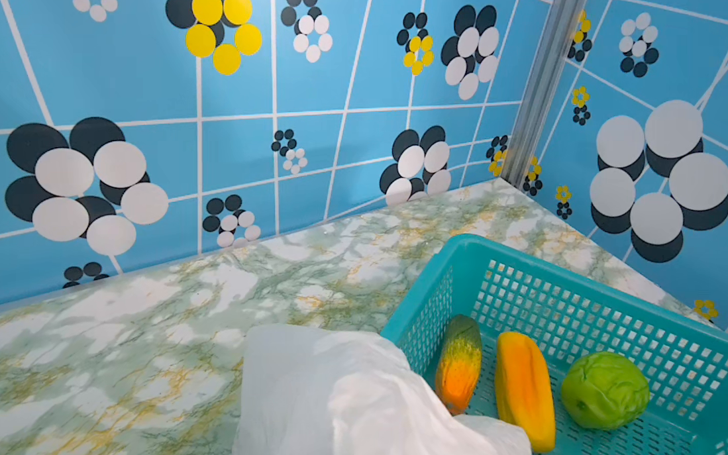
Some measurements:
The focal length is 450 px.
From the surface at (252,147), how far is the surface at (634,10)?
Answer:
Roughly 58.6 centimeters.
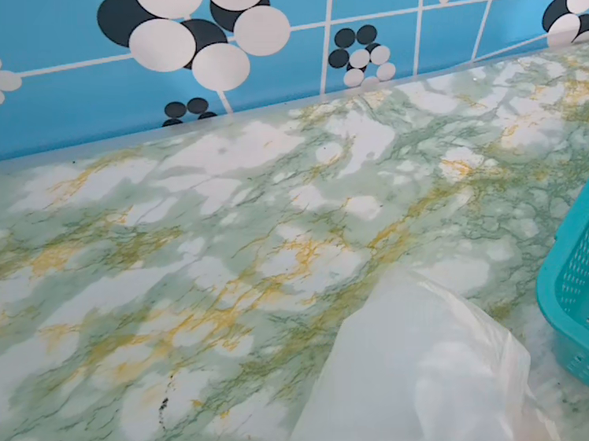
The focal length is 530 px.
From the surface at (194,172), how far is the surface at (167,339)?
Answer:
Roughly 15.8 centimeters.
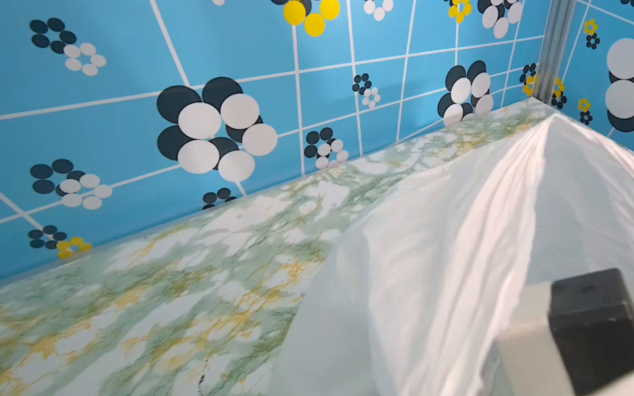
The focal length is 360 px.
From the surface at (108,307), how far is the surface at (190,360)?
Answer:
Roughly 14.0 centimeters.
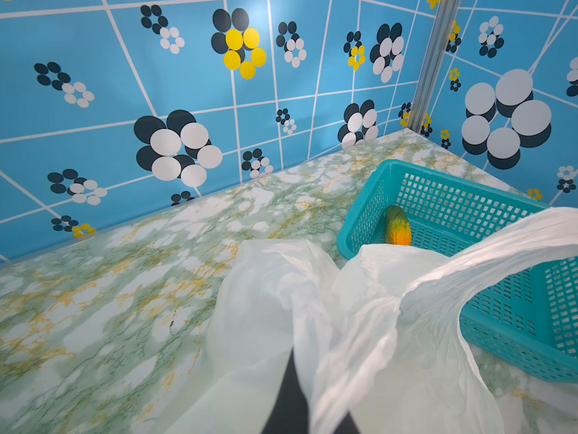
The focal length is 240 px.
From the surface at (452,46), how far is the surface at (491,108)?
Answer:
Roughly 19.7 centimeters.
